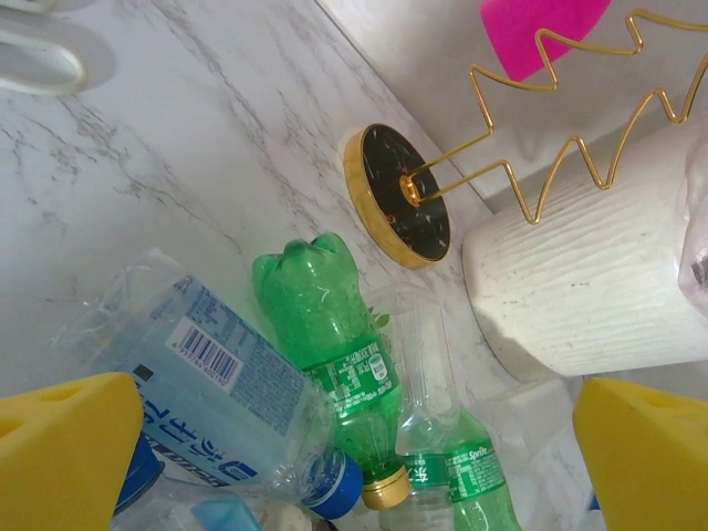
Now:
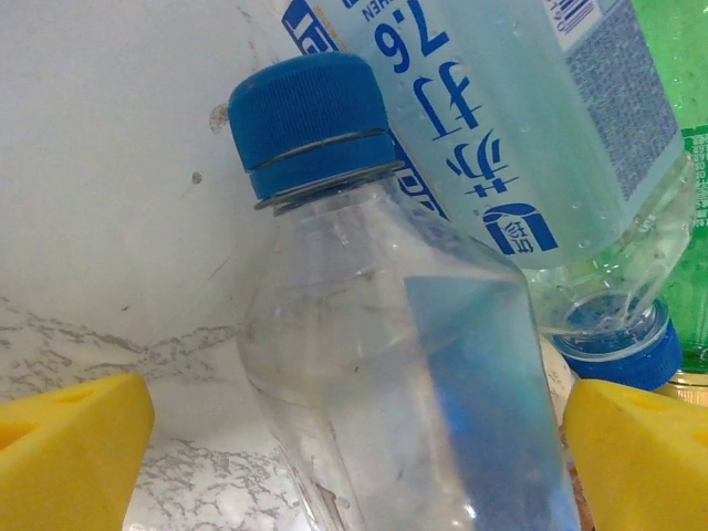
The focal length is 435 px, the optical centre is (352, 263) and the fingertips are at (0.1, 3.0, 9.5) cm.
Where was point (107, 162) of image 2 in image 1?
out of view
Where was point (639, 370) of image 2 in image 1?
[340, 500]
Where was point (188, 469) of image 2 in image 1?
out of view
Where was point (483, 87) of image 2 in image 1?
[194, 423]
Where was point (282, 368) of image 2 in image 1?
out of view
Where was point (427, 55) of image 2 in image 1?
[162, 418]
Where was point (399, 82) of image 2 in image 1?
[152, 426]
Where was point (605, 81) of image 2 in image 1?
[254, 390]
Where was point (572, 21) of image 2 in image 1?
[228, 376]
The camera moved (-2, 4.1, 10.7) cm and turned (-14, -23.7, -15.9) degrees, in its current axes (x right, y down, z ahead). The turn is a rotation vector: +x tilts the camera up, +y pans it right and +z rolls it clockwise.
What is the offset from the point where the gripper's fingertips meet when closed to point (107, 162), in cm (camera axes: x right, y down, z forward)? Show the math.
In image 1: out of view, so can't triangulate
Depth by eye ≈ 9.4 cm
Right of the camera = (x - centre x) × depth / focal length = (107 - 352) × 9.4 / 435 = -5.3 cm
Down from the camera = (y - centre y) × depth / focal length = (162 - 263) × 9.4 / 435 = -2.2 cm
Offset = (right, down, depth) - fingertips = (-5.3, -2.2, 9.4) - (0.1, 3.0, 9.5) = (-5.4, -5.2, -0.1) cm
If I closed now, would that point be between the fingertips? no
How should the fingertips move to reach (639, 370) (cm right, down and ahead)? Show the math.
In image 1: (340, 500)
Lens distortion: small
Without the rotation = (340, 500) rotated by (14, 23.7, 15.9) degrees = (470, 397)
Shift in x = 470 - 639 = -169 px
Pixels from centre = 470 - 352 = 118 px
Depth = (focal length × move right - pixels from centre × move ahead) / shift = (435 × (-2) - 118 × 10.7) / (-169) = (-870 - 1262.6) / (-169) = -2132.6 / (-169) = 12.6 cm
Right of the camera = (x - centre x) × depth / focal length = (639 - 352) × 12.6 / 435 = 8.3 cm
Down from the camera = (y - centre y) × depth / focal length = (370 - 263) × 12.6 / 435 = 3.1 cm
Offset = (right, down, depth) - fingertips = (8.3, 3.1, 12.6) - (0.1, 3.0, 9.5) = (8.2, 0.1, 3.1) cm
If I closed now, would that point be between the fingertips? no
